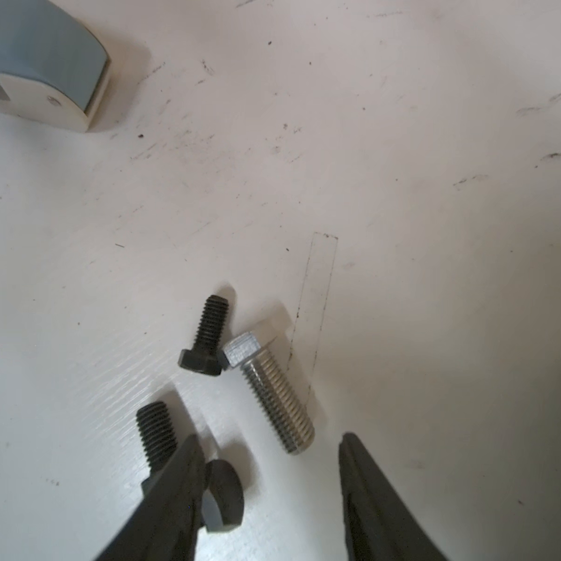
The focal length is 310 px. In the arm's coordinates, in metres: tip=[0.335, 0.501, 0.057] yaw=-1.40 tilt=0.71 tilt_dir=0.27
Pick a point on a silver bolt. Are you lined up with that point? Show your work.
Silver bolt: at (270, 388)
Where the gripper would land if lowered vertically: (276, 426)
Error right in the image ~ -0.002 m
Error up in the image ~ 0.013 m
Image right, in the arm's axes = (cos(yaw), sin(yaw)) = (cos(-1.40), sin(-1.40)) = (0.170, -0.985)
Image up, in the arm's axes = (-sin(yaw), cos(yaw)) = (0.985, 0.170)
Move = error right * image right + error up * image up = -0.002 * (0.170, -0.985) + 0.013 * (0.985, 0.170) = (0.012, 0.004) m
Target = tip + move = (0.335, 0.501) + (0.012, 0.004) = (0.347, 0.505) m
Length of the move = sqrt(0.012**2 + 0.004**2) = 0.013 m
Lined up (within 0.02 m)? 0.013 < 0.02, so yes
